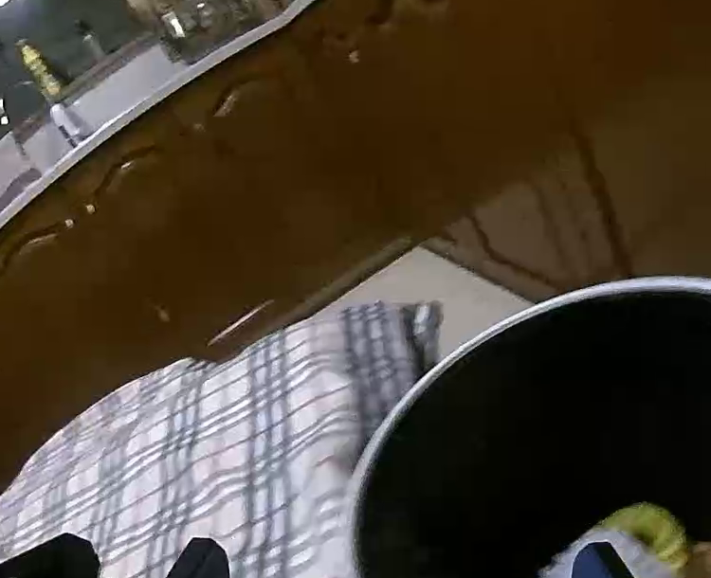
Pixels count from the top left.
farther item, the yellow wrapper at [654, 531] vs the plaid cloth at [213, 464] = The plaid cloth.
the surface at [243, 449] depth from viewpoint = 346 mm.
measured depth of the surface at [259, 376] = 412 mm.
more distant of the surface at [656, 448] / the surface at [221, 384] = The surface at [221, 384].
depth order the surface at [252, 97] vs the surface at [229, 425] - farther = The surface at [252, 97].
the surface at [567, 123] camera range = 664 mm.
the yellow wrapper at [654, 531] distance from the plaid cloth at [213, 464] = 263 mm.
